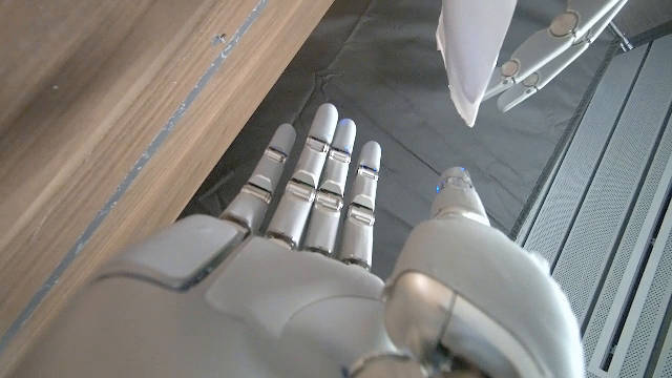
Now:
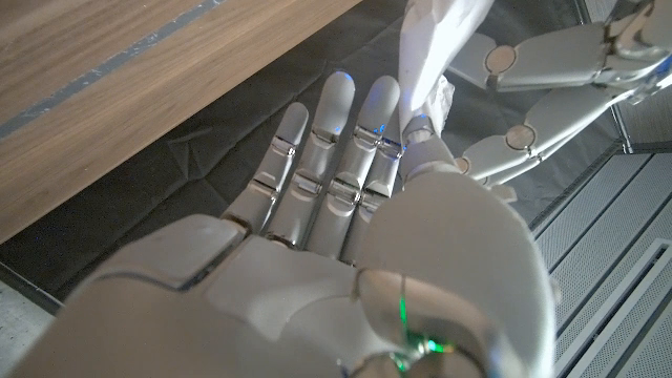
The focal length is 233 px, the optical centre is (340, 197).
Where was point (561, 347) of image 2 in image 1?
[620, 263]
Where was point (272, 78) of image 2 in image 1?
[272, 106]
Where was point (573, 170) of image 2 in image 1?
[579, 87]
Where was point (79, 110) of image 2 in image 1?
[135, 195]
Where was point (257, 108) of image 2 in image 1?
[267, 139]
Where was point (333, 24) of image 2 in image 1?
[311, 37]
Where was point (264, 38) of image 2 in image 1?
[260, 73]
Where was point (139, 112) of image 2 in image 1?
[176, 180]
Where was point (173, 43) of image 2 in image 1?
[196, 106]
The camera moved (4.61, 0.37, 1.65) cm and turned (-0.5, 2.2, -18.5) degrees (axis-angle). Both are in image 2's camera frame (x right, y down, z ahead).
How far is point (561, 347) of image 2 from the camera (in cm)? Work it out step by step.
In image 1: (620, 263)
Lens distortion: small, but non-square pixels can throw off triangulation
Depth by eye: about 108.1 cm
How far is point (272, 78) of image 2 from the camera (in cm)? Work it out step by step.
In image 1: (272, 106)
Lens distortion: small, but non-square pixels can throw off triangulation
Depth by eye: about 54.8 cm
